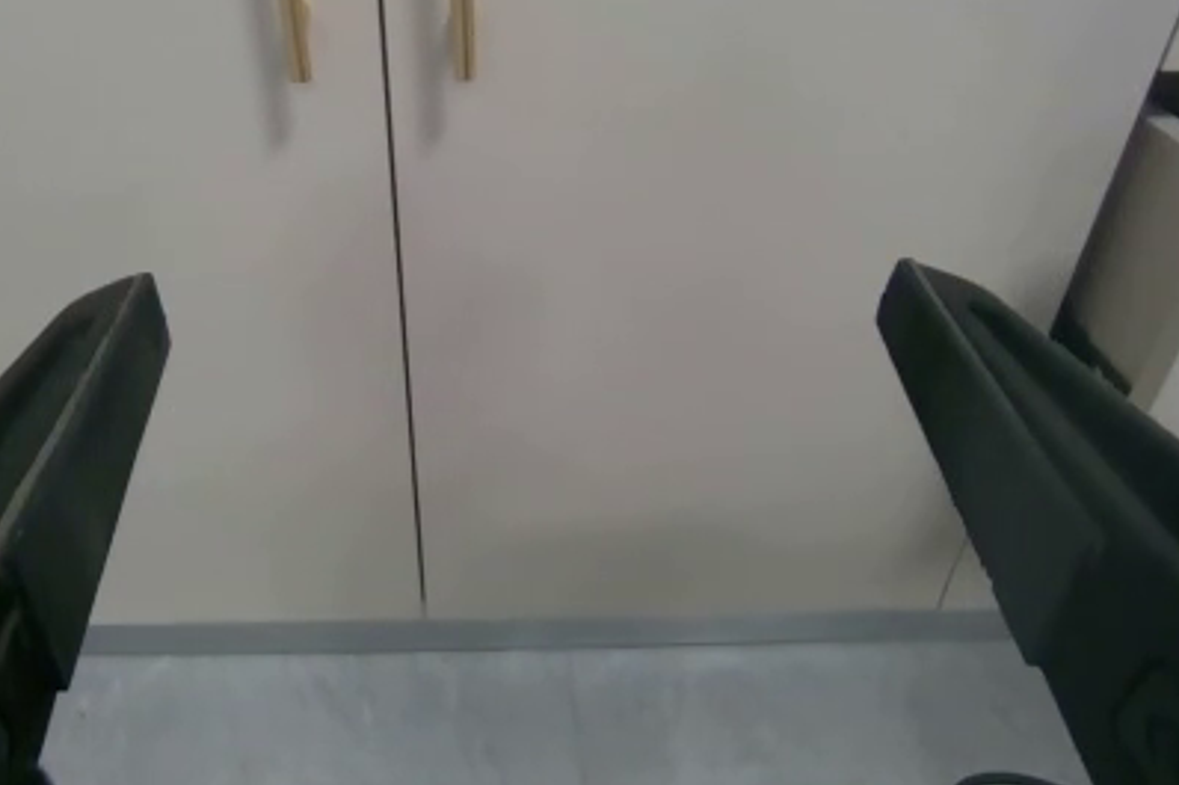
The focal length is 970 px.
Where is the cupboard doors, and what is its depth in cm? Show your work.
Pixel: (700, 244)
Edges: (401, 207), (1094, 207)
Size in pixels = 1094 - 401 = 693 px
Real size ≈ 39.1 cm
Depth = focal length · real size / size in pixels = 970 · 39.1 / 693 = 54.7 cm
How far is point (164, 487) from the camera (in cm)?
64.6
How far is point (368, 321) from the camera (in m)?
0.574
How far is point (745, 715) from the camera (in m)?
0.773
